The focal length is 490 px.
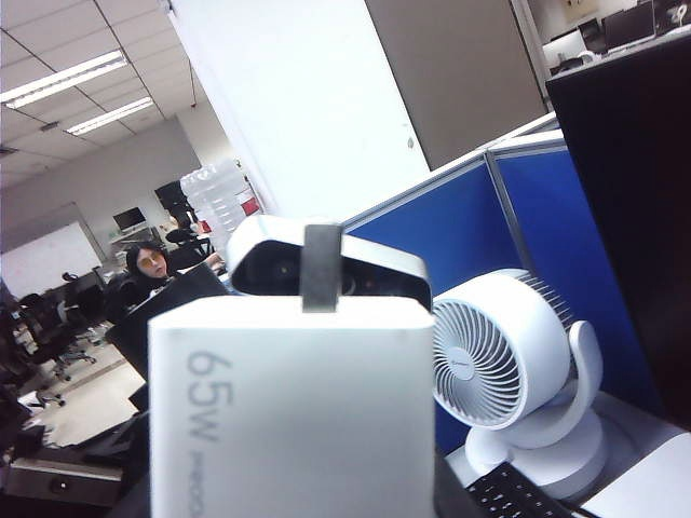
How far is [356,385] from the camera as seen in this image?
77 millimetres

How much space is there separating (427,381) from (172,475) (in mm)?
41

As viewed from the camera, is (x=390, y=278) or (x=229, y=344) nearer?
(x=229, y=344)

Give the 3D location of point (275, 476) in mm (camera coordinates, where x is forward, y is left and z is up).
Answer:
(76, 12, -34)

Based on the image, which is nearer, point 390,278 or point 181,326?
point 181,326

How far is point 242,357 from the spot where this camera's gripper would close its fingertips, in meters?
0.03

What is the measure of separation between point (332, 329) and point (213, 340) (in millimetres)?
18

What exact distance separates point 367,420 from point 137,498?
4.0 centimetres

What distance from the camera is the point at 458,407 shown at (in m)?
0.51

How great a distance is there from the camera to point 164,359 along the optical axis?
7.3 centimetres

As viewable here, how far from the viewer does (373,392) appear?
0.252 feet

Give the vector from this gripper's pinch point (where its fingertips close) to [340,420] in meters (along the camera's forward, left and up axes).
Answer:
(-0.019, -0.007, 0.012)

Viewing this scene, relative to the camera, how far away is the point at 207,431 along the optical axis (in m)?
0.07

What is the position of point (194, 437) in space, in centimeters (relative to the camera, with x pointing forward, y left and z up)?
(7.4, 2.4, -2.7)

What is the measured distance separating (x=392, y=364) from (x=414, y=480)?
1.9 centimetres

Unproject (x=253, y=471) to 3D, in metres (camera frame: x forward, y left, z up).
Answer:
(0.075, 0.015, -0.033)

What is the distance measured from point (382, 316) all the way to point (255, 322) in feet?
0.07

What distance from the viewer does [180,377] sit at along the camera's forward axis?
7.4cm

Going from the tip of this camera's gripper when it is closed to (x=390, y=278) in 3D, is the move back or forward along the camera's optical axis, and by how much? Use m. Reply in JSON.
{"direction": "forward", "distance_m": 0.074}

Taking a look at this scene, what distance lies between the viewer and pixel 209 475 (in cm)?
7.4

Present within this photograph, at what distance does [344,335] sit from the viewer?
76 millimetres

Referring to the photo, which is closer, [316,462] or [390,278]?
[316,462]

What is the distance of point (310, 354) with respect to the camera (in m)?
0.08
